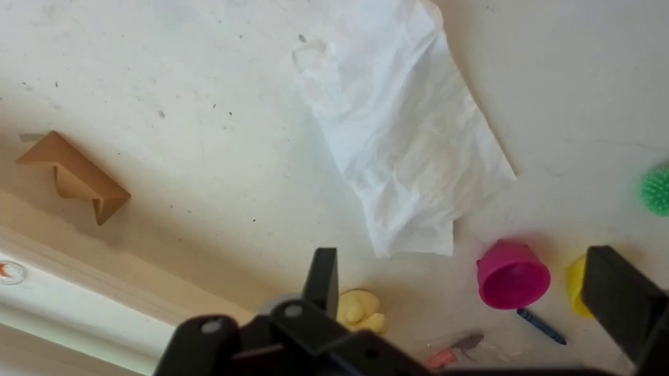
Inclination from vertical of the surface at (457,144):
73 deg
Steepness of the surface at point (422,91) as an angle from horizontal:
32 deg
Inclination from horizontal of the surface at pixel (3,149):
0 deg
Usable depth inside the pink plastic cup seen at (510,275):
1.0 inches
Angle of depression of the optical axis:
56 deg
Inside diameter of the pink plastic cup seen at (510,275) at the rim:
2.2 inches
